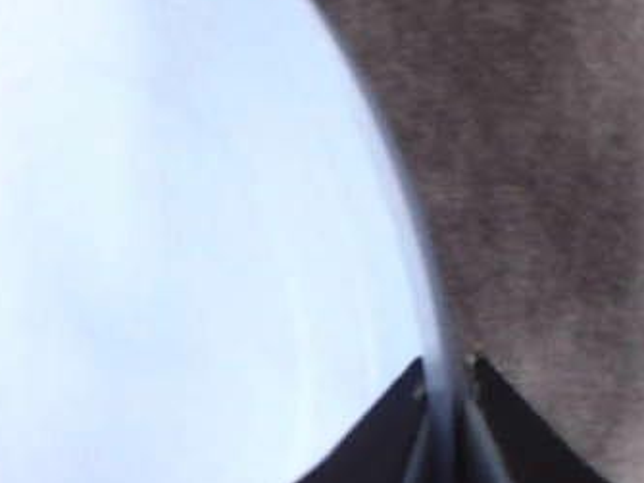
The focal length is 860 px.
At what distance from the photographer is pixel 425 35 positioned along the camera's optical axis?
8.34 inches

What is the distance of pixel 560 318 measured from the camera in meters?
0.18

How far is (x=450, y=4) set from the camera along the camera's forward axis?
20.7cm

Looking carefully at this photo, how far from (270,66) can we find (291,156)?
0.02m

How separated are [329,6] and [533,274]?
0.10 metres

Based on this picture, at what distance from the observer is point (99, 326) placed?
197 mm

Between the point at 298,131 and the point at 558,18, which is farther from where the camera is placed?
the point at 558,18

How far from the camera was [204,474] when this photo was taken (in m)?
0.18

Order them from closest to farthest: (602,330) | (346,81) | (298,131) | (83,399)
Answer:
(346,81) < (298,131) < (602,330) < (83,399)

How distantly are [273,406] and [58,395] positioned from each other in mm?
62

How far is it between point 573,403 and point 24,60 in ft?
0.45

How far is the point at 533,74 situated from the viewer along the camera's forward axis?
0.626 feet

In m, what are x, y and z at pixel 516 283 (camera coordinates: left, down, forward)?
(-0.044, 0.010, 0.193)

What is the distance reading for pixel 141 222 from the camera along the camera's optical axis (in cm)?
18.5

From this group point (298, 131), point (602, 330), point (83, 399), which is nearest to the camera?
point (298, 131)

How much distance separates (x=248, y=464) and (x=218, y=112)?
0.226 feet

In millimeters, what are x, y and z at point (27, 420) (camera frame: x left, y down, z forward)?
(67, 41, 215)

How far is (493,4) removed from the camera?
0.20 m

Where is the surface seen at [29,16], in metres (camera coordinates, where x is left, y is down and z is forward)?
(0.059, -0.046, 0.187)

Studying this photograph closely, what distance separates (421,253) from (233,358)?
0.07m

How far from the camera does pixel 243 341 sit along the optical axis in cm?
17.4

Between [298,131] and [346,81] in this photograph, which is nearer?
[346,81]

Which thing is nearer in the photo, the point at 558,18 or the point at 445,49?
the point at 558,18
